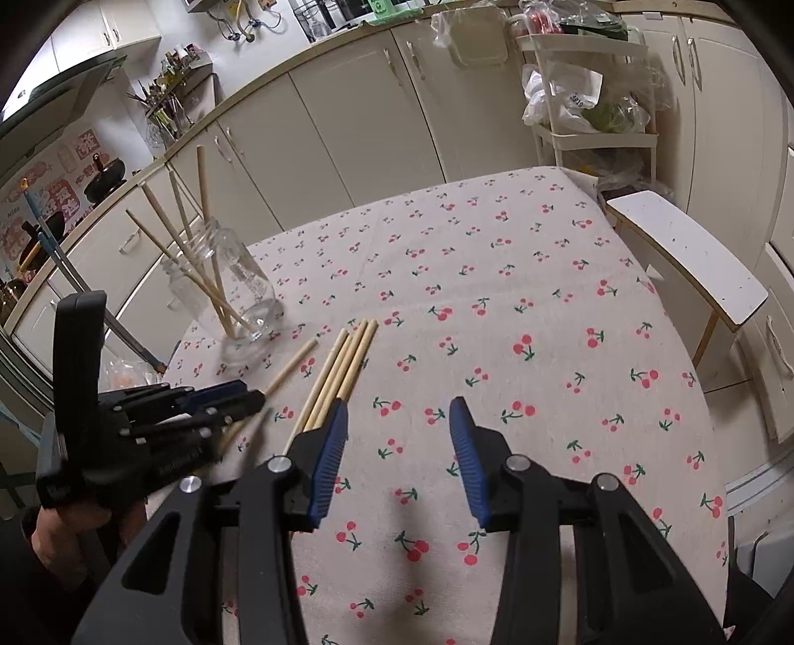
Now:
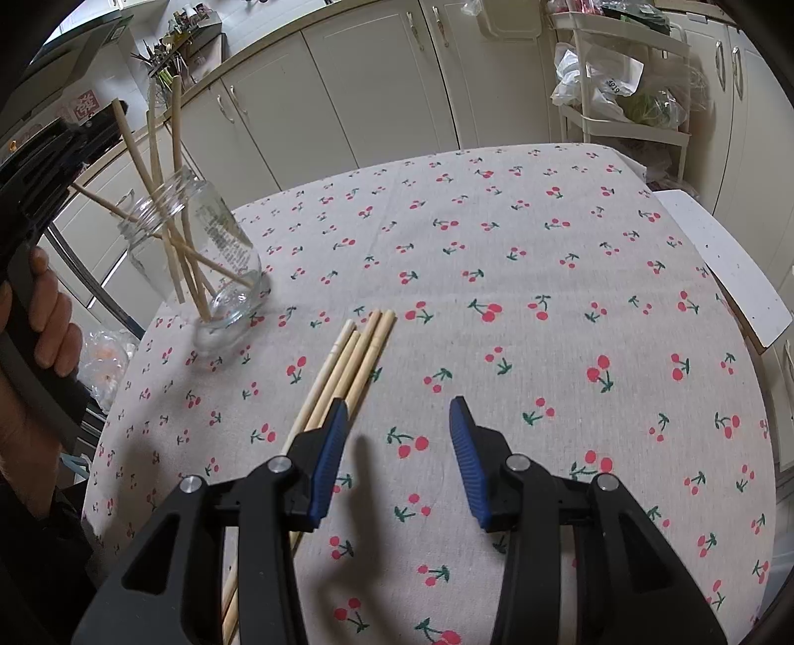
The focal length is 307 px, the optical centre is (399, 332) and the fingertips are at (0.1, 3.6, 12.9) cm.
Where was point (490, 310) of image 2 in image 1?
[445, 314]
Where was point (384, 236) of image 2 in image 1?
[369, 266]
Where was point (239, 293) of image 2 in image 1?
[257, 317]
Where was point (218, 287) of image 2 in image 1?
[239, 313]
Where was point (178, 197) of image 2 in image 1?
[209, 244]
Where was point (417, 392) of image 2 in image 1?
[400, 387]
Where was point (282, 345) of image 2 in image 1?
[296, 351]
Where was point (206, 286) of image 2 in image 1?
[230, 312]
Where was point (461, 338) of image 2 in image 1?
[426, 338]
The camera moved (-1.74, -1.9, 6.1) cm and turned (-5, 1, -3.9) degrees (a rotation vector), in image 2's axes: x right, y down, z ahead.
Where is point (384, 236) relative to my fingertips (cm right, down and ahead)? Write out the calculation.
Match in image 1: (369, 266)
Lens distortion: small
Without the rotation = (369, 266) rotated by (5, -1, 3.9) degrees = (368, 235)
Shift in x = 368 - 384 = -16 px
Pixels from centre = 368 - 399 = -31 px
Depth = (focal length * move right - pixels from centre * move ahead) / shift = (307 * (-1.74) - (-31) * 6.1) / (-16) = (-534.18 - (-189.1)) / (-16) = -345.08 / (-16) = 21.6 cm
Right of the camera ~ -1.0 cm
Down from the camera ~ -7.0 cm
From the fingertips = (right, down, depth) - fingertips = (-1.0, -7.0, 21.6) - (0.1, 3.6, 12.9) = (-1.1, -10.6, 8.7) cm
Between the fingers? no
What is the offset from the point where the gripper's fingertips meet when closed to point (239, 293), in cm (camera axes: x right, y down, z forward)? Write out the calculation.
Match in image 1: (257, 317)
Lens distortion: too large to triangulate
Estimated depth ~ 20.7 cm
Right of the camera ~ -12.0 cm
Down from the camera ~ -2.9 cm
From the fingertips = (right, down, depth) - fingertips = (-12.0, -2.9, 20.7) - (0.1, 3.6, 12.9) = (-12.1, -6.5, 7.8) cm
Between the fingers? no
